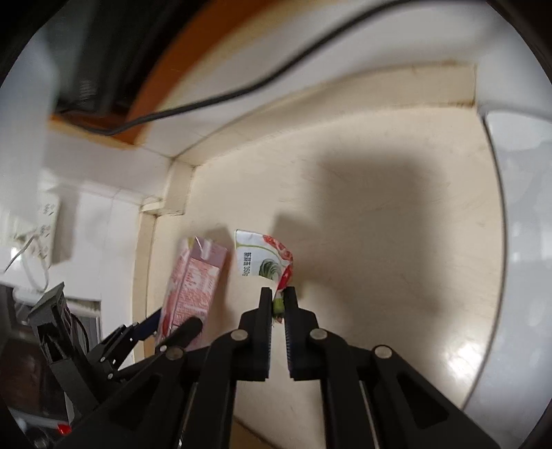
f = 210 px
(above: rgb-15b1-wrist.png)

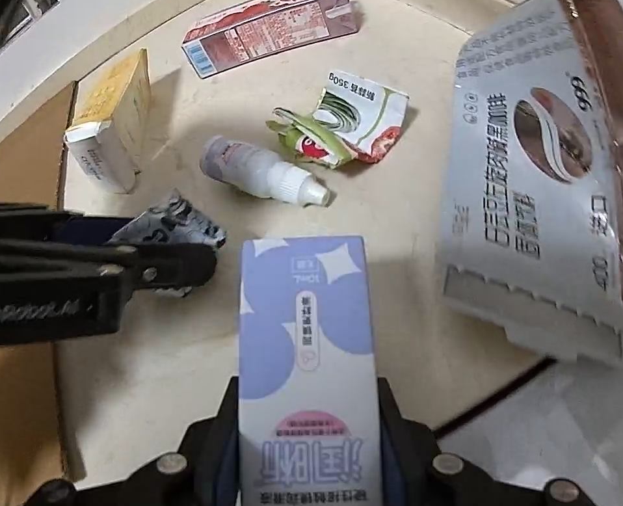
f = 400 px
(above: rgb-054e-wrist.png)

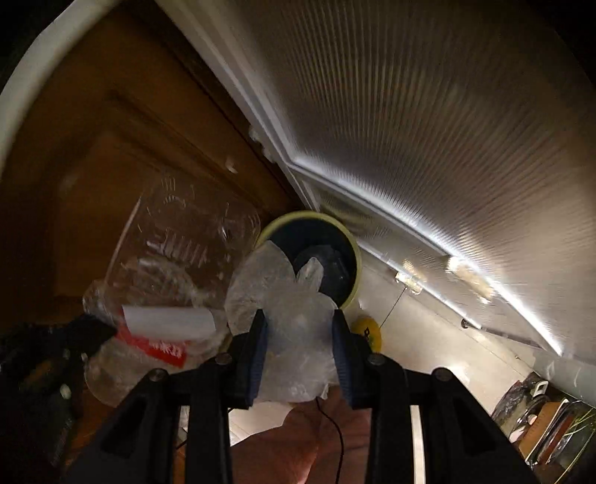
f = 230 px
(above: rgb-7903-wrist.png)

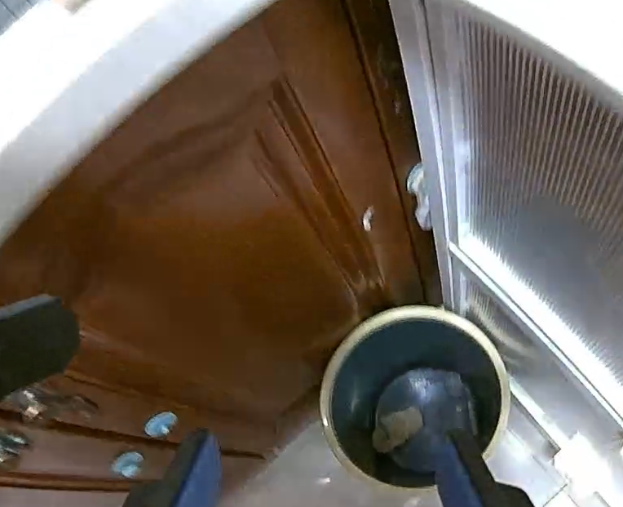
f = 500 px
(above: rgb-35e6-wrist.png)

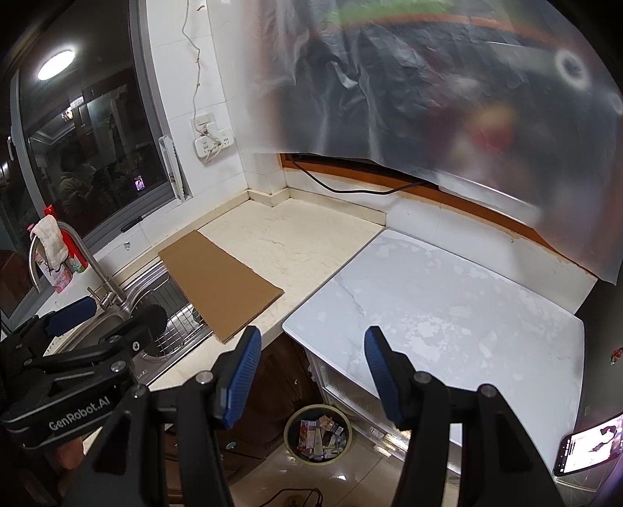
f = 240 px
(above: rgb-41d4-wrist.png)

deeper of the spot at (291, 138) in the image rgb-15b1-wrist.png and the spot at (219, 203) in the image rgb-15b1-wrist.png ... spot at (219, 203) in the image rgb-15b1-wrist.png
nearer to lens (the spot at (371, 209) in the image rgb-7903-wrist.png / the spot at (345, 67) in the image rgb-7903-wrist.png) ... spot at (345, 67) in the image rgb-7903-wrist.png
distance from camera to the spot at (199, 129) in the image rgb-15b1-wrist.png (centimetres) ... 24.4
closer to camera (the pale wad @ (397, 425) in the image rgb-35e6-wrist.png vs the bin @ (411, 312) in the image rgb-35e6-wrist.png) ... bin
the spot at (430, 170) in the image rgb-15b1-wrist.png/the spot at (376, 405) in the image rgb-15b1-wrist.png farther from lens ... spot at (430, 170) in the image rgb-15b1-wrist.png
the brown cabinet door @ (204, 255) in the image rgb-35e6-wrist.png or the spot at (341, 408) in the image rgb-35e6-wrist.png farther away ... spot at (341, 408) in the image rgb-35e6-wrist.png
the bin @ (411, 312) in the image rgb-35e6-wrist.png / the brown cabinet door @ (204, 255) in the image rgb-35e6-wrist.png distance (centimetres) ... 34.3
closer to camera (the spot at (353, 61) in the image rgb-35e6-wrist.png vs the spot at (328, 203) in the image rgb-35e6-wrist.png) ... spot at (353, 61) in the image rgb-35e6-wrist.png
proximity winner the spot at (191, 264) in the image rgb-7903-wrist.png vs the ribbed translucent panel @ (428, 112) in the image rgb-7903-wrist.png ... ribbed translucent panel @ (428, 112) in the image rgb-7903-wrist.png
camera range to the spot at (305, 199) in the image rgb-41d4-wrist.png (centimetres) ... 78.7
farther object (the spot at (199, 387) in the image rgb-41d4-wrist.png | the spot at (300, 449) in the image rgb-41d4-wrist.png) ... spot at (300, 449) in the image rgb-41d4-wrist.png
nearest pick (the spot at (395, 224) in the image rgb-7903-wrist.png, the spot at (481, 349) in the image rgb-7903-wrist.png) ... spot at (395, 224) in the image rgb-7903-wrist.png
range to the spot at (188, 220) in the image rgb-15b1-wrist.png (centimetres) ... 30.2
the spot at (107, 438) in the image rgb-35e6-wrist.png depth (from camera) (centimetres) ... 40.8
